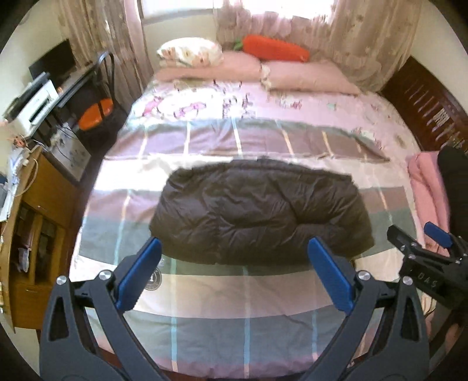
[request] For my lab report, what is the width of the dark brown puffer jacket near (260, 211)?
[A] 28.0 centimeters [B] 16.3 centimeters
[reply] [A] 28.0 centimeters
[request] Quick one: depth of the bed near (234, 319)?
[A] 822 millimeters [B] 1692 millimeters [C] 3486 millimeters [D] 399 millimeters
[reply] [D] 399 millimeters
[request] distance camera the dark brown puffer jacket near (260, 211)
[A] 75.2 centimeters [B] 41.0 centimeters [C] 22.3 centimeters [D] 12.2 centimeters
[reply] [B] 41.0 centimeters
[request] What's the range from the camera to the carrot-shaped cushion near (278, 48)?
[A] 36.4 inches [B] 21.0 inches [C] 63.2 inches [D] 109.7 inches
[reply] [A] 36.4 inches
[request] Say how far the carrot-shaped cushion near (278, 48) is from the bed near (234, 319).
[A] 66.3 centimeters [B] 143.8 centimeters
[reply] [B] 143.8 centimeters
